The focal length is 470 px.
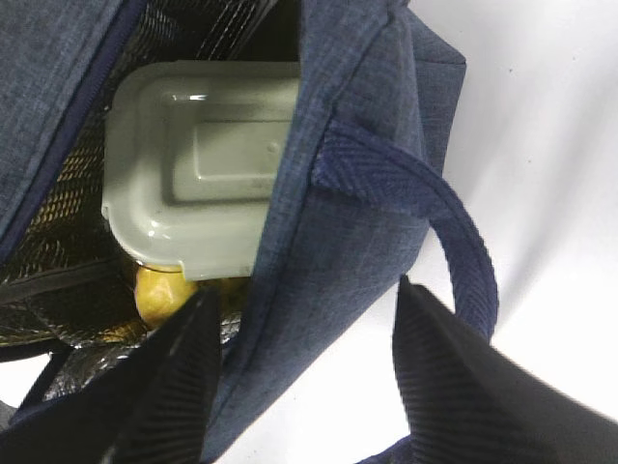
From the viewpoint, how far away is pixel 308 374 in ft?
0.961

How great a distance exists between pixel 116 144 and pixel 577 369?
24.1 centimetres

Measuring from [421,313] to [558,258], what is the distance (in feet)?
0.584

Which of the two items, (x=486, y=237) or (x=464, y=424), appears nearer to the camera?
(x=464, y=424)

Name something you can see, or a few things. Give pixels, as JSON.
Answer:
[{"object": "yellow pear", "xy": [162, 289]}, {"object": "loop handle", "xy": [435, 217]}]

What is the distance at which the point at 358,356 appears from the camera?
11.07 inches

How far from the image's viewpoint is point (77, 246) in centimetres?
22.9

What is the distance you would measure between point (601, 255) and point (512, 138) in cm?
7.4

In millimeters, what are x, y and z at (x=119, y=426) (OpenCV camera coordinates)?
(-25, 28, 64)

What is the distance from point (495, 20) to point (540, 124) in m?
0.065

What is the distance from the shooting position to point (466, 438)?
2.92 inches

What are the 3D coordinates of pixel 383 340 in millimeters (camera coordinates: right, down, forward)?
(42, 73, 276)

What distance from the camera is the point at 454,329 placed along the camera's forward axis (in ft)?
0.307

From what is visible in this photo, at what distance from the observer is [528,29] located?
0.854ft

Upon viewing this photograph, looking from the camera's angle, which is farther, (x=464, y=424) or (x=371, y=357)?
(x=371, y=357)

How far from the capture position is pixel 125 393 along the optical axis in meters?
0.073

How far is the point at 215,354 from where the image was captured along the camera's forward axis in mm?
112
